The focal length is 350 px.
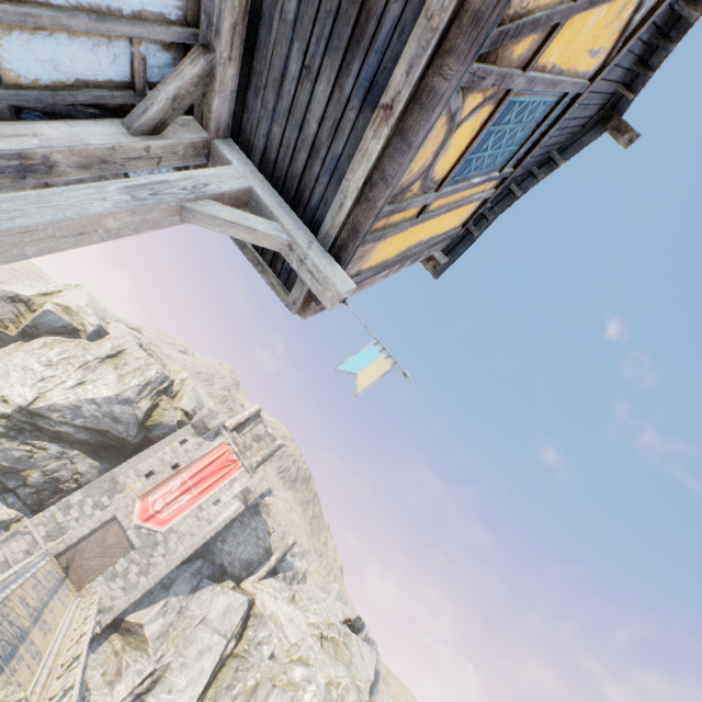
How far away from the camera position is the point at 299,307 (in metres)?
3.64

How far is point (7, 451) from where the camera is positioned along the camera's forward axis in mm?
24703

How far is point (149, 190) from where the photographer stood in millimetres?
2482

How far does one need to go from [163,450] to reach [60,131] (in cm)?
3218

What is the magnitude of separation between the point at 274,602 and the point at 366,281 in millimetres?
35890

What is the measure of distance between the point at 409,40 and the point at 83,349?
1498 inches

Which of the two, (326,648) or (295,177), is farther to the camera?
(326,648)

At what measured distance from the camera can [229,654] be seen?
26.8 metres

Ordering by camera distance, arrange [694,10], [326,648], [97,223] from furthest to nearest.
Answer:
[326,648] > [694,10] > [97,223]

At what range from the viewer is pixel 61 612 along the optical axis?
19.0m

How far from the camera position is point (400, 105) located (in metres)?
2.02

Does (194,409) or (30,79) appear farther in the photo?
(194,409)

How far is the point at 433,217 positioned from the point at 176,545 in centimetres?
3306

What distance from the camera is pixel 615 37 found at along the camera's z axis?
3.12 metres

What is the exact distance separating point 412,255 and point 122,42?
10.6 feet

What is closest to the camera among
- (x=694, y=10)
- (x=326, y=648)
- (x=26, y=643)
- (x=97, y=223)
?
(x=97, y=223)

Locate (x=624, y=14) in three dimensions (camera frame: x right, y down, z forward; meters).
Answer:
(2.21, -2.71, 2.83)

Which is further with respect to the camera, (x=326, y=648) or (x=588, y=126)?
(x=326, y=648)

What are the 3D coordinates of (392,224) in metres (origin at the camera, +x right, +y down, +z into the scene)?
(0.37, -1.14, 3.16)

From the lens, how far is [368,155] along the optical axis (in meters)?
2.30

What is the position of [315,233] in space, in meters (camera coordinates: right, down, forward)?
(-0.31, -1.01, 3.01)

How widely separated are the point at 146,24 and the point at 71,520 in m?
32.9

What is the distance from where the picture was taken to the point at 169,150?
2.88m
